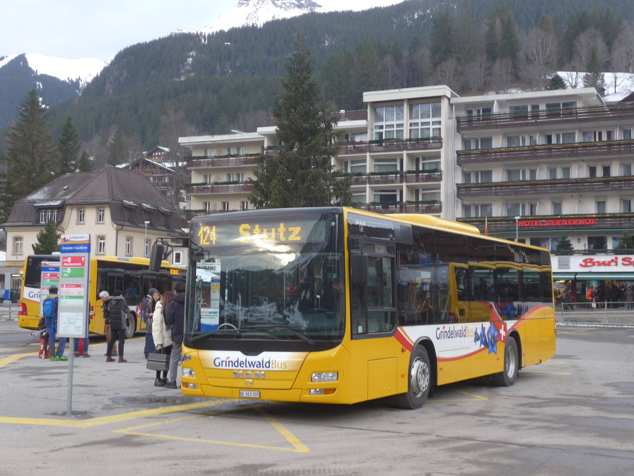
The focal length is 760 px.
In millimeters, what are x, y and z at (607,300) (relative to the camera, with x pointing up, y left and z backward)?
(-4710, -22025, -57938)

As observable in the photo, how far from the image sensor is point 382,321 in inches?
421

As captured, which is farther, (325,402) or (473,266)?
(473,266)

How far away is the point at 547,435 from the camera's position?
9.53m

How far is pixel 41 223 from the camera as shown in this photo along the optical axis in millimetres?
77625

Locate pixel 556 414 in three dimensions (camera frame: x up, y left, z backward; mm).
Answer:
(-2602, -3519, -11242)

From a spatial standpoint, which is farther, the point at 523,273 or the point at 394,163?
the point at 394,163

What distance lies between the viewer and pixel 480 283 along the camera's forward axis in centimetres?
1388

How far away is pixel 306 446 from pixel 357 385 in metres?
1.67

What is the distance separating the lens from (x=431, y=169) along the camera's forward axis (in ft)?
228

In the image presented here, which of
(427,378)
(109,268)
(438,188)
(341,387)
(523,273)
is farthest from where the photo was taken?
(438,188)

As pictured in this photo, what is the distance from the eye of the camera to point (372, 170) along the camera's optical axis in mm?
73000

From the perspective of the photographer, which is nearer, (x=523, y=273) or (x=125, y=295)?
(x=523, y=273)

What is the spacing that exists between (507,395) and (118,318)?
31.8 feet

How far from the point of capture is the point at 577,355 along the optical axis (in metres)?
22.3

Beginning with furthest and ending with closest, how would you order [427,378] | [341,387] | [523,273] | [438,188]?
[438,188] → [523,273] → [427,378] → [341,387]

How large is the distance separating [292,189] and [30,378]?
31689mm

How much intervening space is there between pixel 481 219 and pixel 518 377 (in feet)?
168

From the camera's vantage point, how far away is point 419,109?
73.4 m

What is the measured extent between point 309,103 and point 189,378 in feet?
130

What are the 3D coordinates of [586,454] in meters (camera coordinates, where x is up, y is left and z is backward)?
(-2.37, -2.95, -8.36)

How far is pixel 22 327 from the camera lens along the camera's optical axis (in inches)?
1117

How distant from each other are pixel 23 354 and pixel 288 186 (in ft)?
86.6
